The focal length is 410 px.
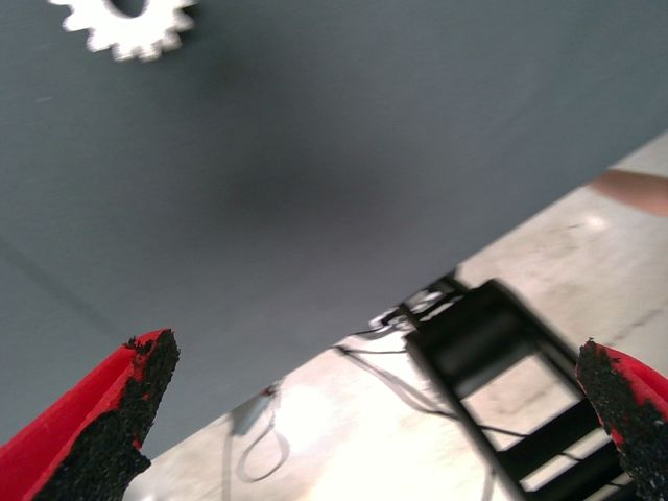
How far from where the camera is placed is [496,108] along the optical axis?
0.23 m

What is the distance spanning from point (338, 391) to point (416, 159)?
4.549ft

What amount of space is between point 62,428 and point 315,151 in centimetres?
17.0

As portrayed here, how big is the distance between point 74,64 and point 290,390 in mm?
1377

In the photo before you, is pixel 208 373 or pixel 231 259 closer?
pixel 231 259

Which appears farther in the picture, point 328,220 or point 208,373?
point 208,373

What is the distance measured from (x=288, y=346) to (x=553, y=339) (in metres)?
0.41

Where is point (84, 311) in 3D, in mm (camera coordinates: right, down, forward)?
(-132, 29, 208)

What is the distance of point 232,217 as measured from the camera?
0.21m

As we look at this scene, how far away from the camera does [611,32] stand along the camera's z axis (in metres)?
0.24

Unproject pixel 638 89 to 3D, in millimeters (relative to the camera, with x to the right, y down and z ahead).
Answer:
(197, -110, 267)

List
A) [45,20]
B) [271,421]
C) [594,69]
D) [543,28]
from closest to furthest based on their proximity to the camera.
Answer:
[45,20], [543,28], [594,69], [271,421]

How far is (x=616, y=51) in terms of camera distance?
246 mm

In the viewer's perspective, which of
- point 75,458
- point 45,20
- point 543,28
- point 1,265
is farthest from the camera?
point 543,28

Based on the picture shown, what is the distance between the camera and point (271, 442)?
1516 mm

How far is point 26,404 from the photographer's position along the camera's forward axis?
221mm

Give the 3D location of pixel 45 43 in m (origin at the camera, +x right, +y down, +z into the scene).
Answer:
(-0.111, -0.080, 0.151)

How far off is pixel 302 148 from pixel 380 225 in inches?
2.78

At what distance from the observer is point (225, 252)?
0.22m

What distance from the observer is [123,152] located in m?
0.18

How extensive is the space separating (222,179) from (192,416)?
0.17 metres

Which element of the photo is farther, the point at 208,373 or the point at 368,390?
the point at 368,390

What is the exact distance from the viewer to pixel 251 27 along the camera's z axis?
172 mm
